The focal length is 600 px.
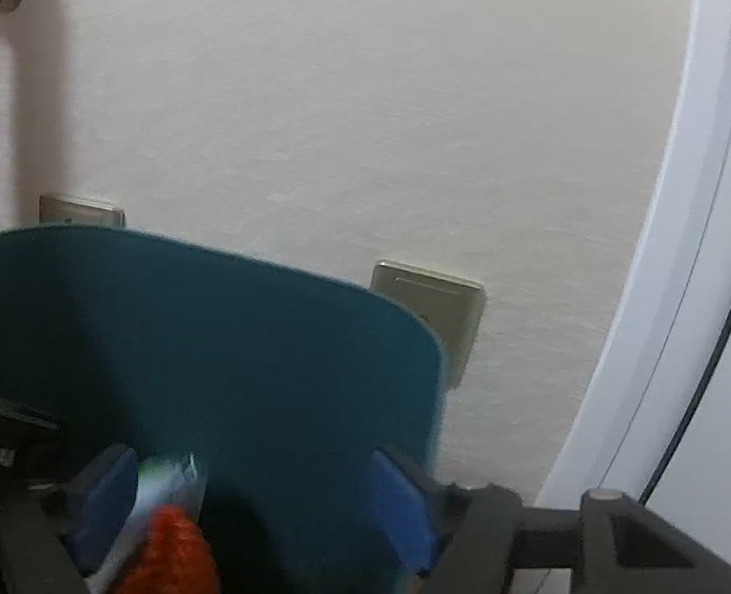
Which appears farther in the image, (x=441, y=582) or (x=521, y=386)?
(x=521, y=386)

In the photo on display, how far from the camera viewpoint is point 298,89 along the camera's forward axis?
421mm

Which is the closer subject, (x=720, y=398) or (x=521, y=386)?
(x=720, y=398)

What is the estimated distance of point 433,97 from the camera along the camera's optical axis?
41.3 centimetres

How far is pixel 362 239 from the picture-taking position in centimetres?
46.1

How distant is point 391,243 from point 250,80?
0.527ft

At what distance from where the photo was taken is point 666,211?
39.2 cm

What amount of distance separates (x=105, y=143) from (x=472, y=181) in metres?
0.291

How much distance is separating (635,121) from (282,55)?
258 millimetres

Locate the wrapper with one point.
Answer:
(167, 482)

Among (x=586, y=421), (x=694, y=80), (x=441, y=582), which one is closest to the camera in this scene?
(x=441, y=582)

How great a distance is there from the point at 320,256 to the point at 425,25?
192 millimetres

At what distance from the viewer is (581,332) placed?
1.527 feet

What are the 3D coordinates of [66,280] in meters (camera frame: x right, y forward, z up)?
(-0.153, 0.287, 0.009)

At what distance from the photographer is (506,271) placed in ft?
1.496

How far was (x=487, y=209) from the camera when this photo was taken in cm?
44.0

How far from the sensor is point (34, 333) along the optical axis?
275mm

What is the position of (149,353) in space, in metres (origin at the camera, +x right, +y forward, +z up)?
(-0.113, 0.306, -0.030)
